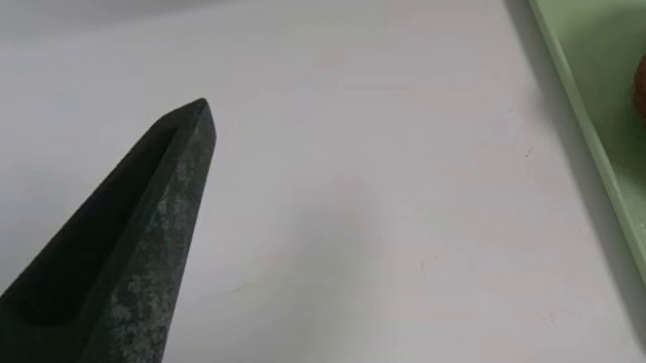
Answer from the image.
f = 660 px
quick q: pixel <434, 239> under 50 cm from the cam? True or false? True
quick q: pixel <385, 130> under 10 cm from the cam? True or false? False
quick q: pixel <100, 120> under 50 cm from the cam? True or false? True
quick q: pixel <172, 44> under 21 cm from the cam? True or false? False
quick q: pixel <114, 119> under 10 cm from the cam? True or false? False
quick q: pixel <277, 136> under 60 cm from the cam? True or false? True
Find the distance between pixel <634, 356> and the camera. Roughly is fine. 23 cm
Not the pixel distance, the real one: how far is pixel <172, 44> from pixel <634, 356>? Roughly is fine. 22 cm
